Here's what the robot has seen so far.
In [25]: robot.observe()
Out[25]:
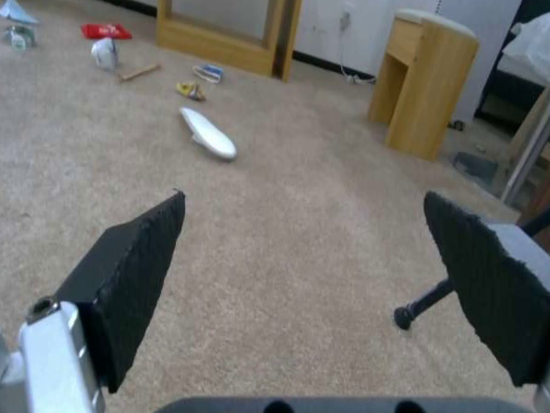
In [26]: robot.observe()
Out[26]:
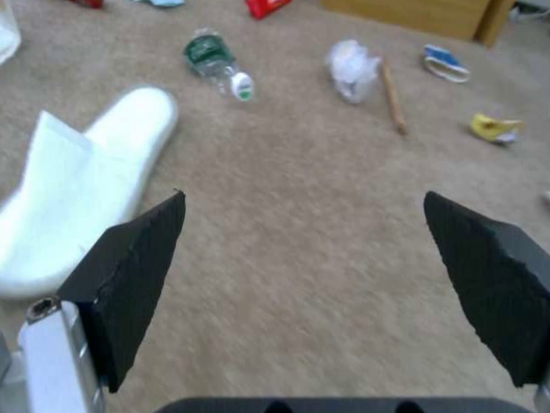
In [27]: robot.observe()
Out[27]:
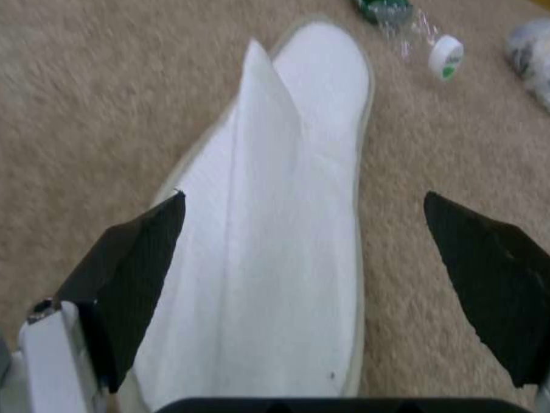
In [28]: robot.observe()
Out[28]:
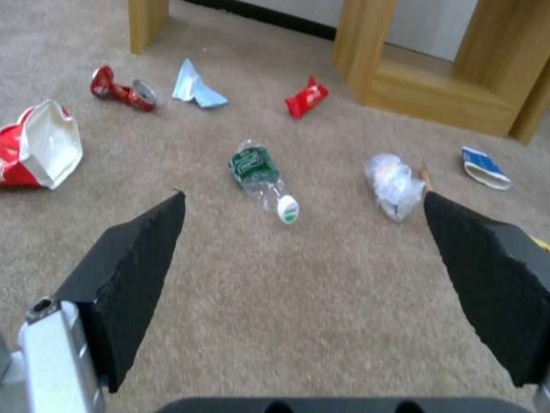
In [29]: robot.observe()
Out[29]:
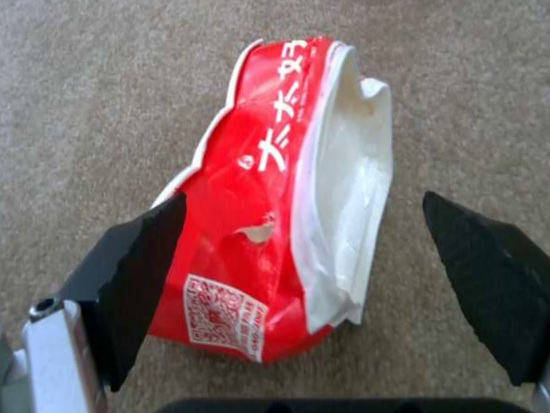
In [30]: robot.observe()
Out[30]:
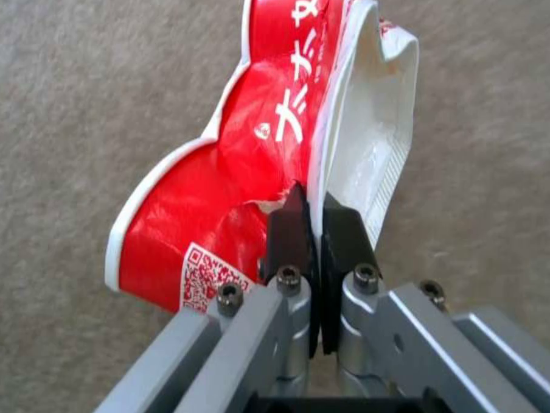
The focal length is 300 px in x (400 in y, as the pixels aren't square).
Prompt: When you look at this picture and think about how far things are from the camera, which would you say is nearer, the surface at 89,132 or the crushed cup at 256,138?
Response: crushed cup at 256,138

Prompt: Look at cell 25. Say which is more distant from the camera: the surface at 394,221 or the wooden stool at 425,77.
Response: wooden stool at 425,77

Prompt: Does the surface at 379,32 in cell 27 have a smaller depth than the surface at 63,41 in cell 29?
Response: no

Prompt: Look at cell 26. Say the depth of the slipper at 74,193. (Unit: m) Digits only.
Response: 0.274

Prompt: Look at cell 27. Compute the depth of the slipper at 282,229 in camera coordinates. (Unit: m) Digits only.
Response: 0.131

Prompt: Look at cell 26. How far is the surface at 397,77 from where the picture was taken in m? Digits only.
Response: 0.695

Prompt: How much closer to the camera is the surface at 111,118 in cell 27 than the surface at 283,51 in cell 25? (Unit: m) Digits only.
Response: 1.380

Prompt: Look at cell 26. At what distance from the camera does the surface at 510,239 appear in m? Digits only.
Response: 0.084

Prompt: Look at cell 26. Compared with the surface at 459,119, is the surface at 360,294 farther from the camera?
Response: no

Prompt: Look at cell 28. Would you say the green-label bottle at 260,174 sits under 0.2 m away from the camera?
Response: no

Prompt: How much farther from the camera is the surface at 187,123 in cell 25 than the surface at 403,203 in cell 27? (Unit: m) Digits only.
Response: 0.617

